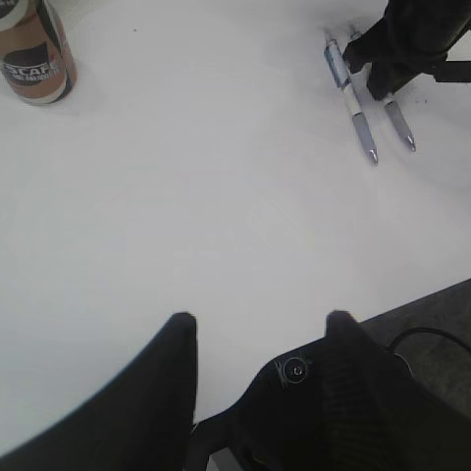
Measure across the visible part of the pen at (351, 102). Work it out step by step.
Physical span ≈ 14.3 cm
Endpoints: (326, 36), (375, 164)
Span in pixels = √((375 − 326)² + (164 − 36)²) = 137 px
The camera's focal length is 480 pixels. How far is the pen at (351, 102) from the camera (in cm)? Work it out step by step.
Depth = focal length × physical span ÷ span in pixels = 480 × 14.3 ÷ 137 = 50.1 cm
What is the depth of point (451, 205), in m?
0.48
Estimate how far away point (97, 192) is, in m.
0.42
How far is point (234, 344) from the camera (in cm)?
40.9
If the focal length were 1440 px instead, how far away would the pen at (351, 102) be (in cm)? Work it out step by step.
Depth = focal length × physical span ÷ span in pixels = 1440 × 14.3 ÷ 137 = 150.3 cm
